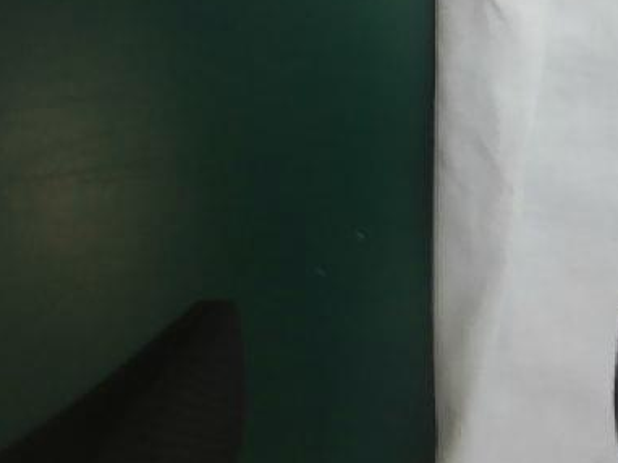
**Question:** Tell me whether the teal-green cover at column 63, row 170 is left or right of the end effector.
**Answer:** left

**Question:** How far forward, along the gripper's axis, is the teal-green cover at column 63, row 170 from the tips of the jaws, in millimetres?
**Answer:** about 81mm

